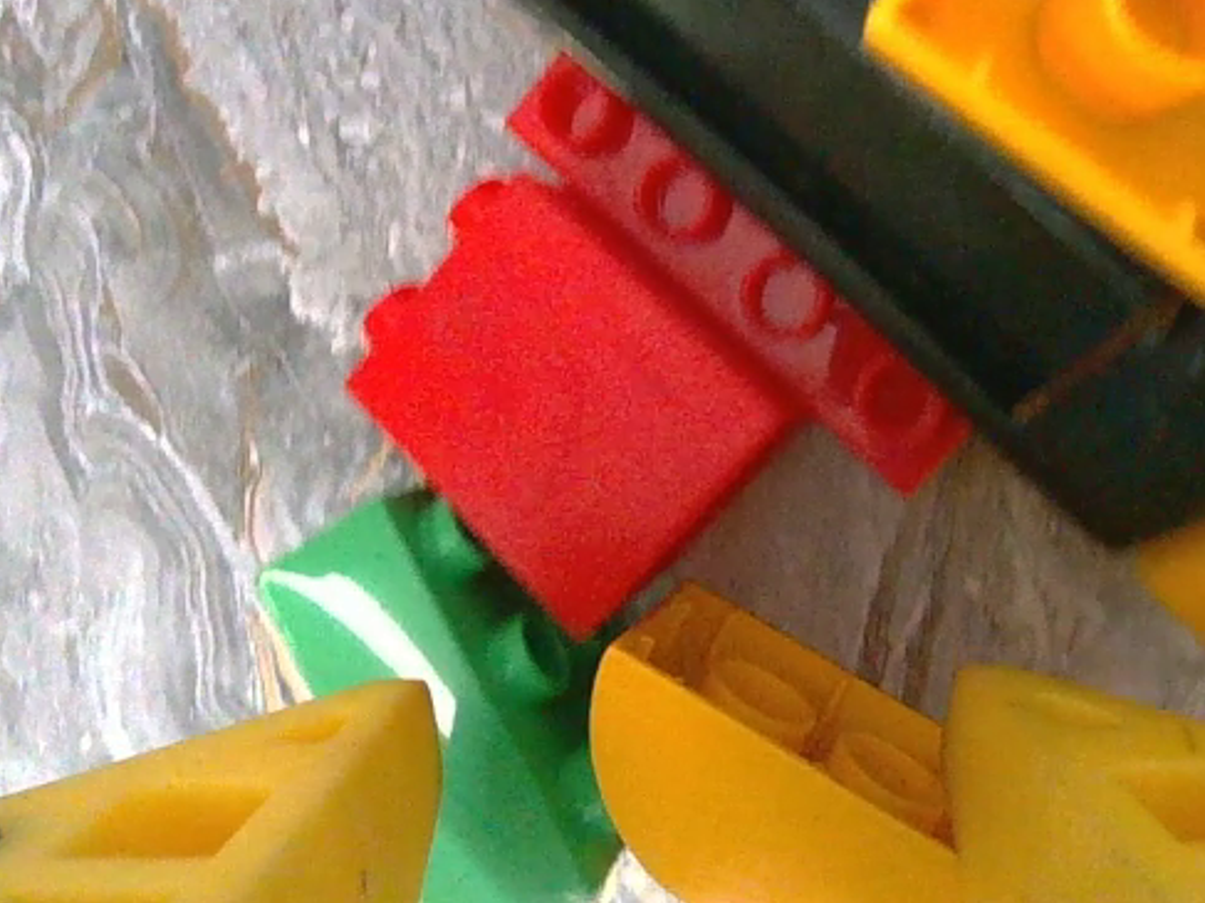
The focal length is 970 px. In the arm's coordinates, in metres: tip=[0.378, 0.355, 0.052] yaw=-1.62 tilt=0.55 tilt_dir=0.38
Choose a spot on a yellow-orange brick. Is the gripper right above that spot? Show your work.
Yellow-orange brick: pixel (793, 802)
Going straight down, the gripper lands at: (694, 720)
Offset right in the image ~ 0.009 m
Offset up in the image ~ -0.007 m
Image right, in the arm's axes = (cos(yaw), sin(yaw)) = (cos(-1.62), sin(-1.62)) = (-0.049, -0.999)
Image up, in the arm's axes = (-sin(yaw), cos(yaw)) = (0.999, -0.049)
Move = offset right * image right + offset up * image up = 0.009 * (-0.049, -0.999) + (-0.007) * (0.999, -0.049) = (-0.007, -0.009) m
New position = tip + move = (0.378, 0.355) + (-0.007, -0.009) = (0.371, 0.346) m
Length of the move = sqrt((-0.007)**2 + (-0.009)**2) = 0.011 m
Lined up (within 0.02 m)? 0.011 < 0.02, so yes
